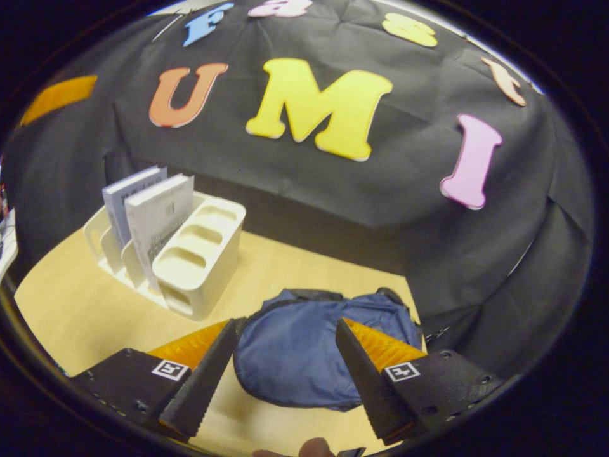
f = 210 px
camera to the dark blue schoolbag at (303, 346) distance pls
13.8in, roughly.
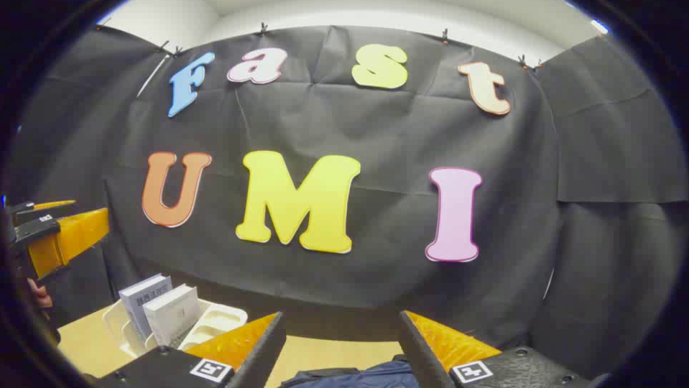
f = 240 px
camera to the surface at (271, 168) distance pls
27.2in, roughly.
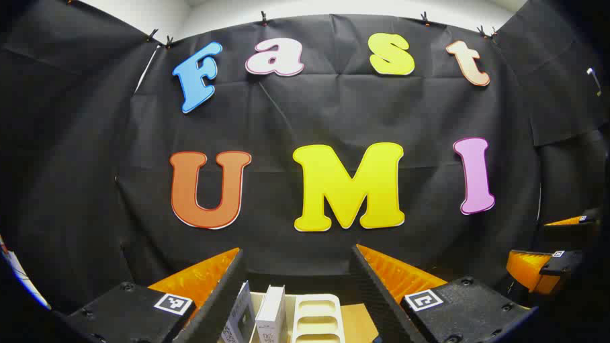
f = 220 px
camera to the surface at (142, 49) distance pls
24.0in, roughly.
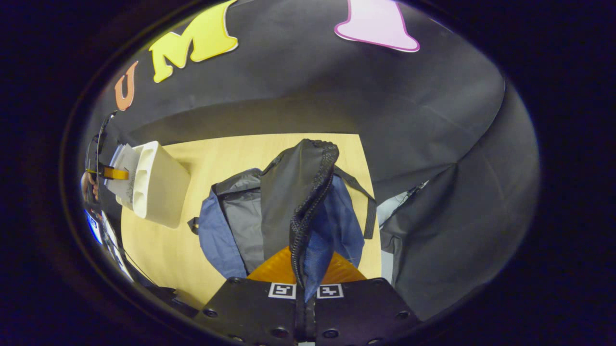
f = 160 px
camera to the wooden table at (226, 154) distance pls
19.9in, roughly.
